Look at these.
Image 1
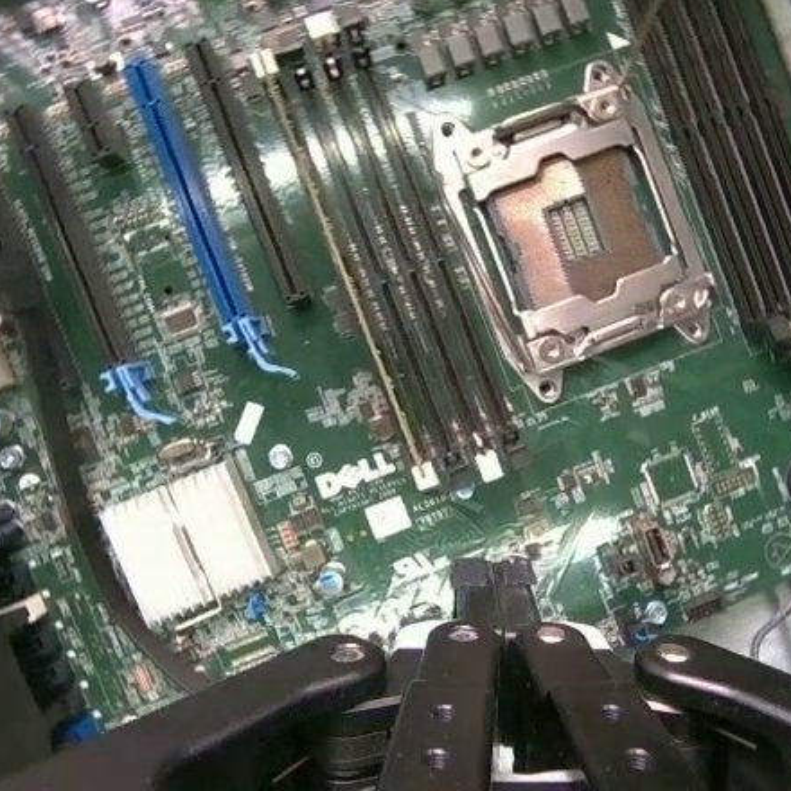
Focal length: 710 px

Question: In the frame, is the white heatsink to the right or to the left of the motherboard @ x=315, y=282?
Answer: left

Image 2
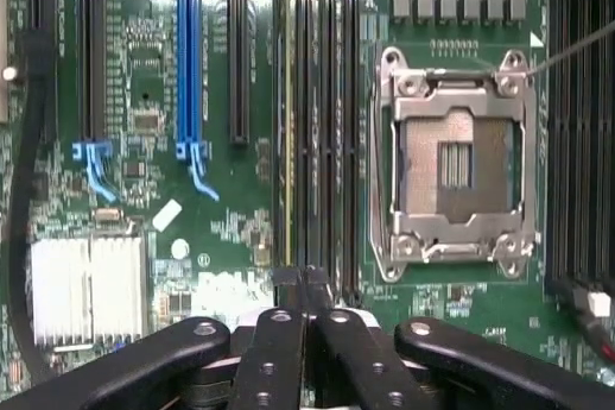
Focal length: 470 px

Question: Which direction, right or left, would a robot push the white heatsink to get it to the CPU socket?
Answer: right

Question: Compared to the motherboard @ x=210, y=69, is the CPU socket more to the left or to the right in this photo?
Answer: right

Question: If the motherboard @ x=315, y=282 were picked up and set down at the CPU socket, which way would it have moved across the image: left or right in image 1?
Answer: right

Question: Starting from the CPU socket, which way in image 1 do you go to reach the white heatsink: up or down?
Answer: down

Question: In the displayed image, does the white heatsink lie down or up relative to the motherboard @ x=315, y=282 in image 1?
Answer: down

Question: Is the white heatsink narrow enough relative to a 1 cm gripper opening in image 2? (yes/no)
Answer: no

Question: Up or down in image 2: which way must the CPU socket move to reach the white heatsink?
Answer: down

